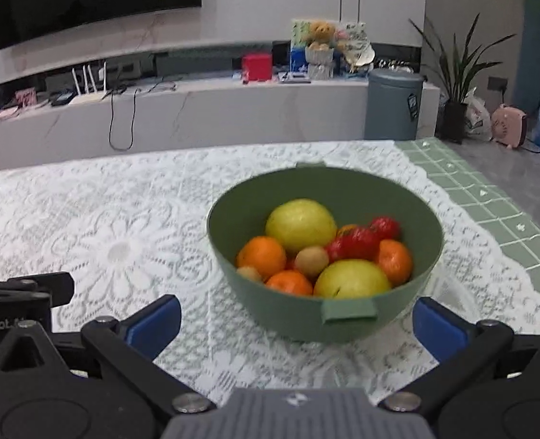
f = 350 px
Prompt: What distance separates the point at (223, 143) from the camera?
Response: About 67.0 inches from the camera.

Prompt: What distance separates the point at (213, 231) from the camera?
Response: About 11.6 inches from the camera.

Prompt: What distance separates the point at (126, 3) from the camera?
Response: About 56.2 inches from the camera.

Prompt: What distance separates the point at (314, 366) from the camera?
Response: About 10.4 inches from the camera.

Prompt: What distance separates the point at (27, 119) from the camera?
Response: About 59.2 inches from the camera.

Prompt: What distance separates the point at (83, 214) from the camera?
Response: About 18.3 inches from the camera.

